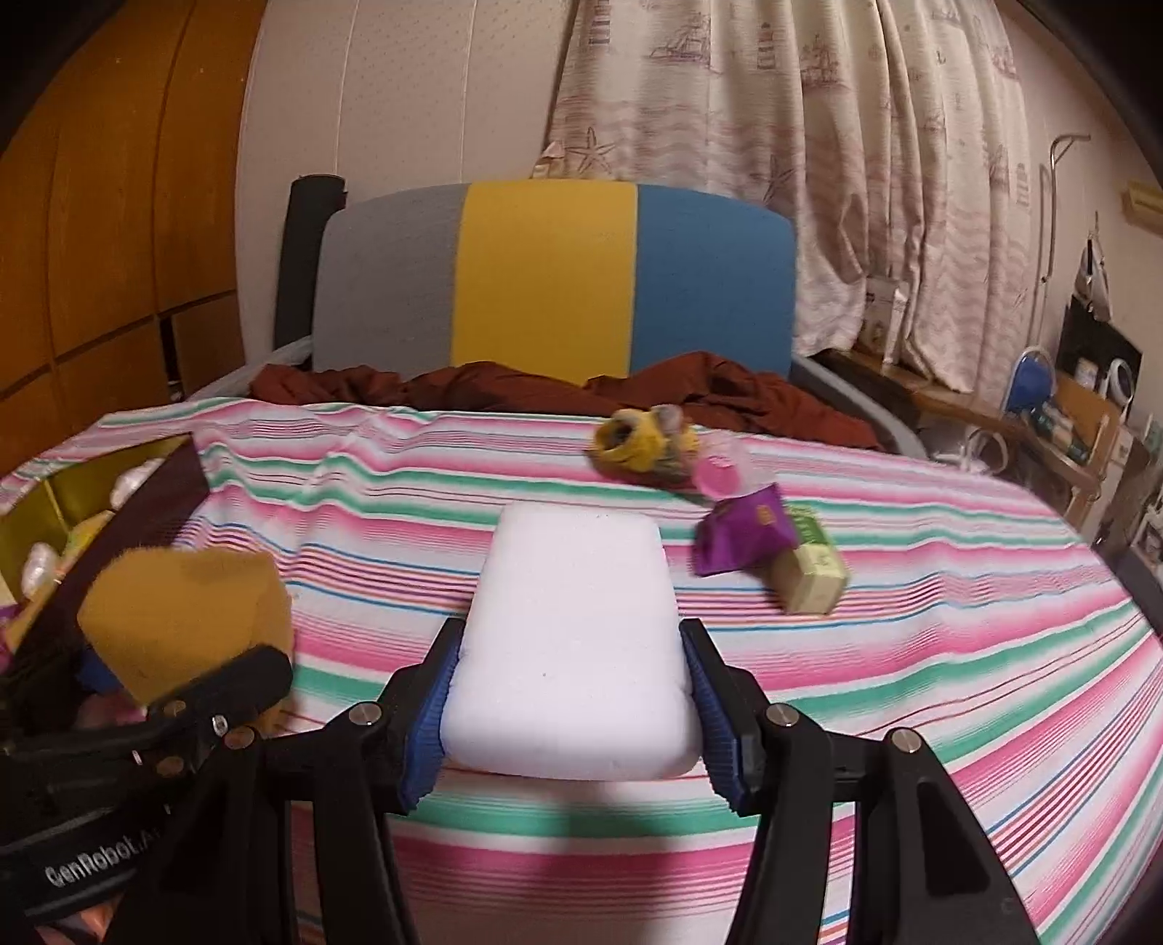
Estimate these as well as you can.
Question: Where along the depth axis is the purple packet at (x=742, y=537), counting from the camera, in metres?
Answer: 0.235 m.

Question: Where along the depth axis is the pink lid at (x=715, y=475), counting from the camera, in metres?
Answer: 0.293 m.

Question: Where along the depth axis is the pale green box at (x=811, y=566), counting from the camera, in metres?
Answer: 0.210 m.

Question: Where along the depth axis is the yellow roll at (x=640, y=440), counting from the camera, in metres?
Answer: 0.299 m.

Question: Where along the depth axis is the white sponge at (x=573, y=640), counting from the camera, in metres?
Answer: 0.104 m.

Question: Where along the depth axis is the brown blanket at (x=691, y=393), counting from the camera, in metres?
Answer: 0.547 m.

